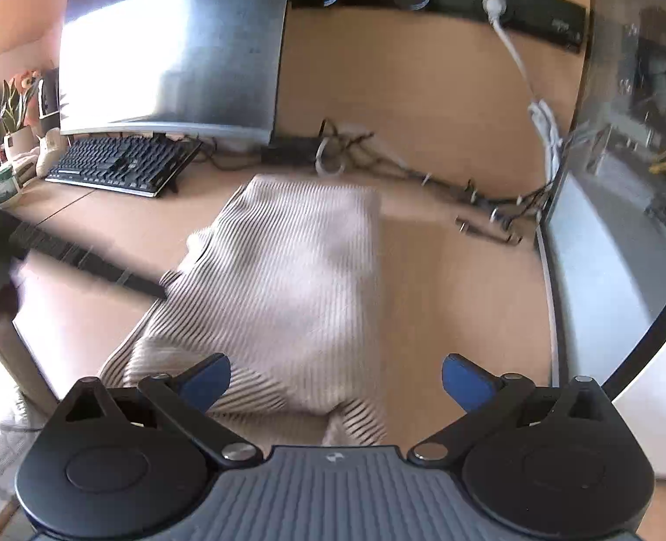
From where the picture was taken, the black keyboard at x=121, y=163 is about 0.419 m away.
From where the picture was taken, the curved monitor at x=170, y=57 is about 0.342 m away.
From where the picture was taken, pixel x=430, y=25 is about 0.352 m away.
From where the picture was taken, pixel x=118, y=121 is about 0.431 m away.
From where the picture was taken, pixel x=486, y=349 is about 0.247 m away.
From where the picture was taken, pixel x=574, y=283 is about 0.269 m away.
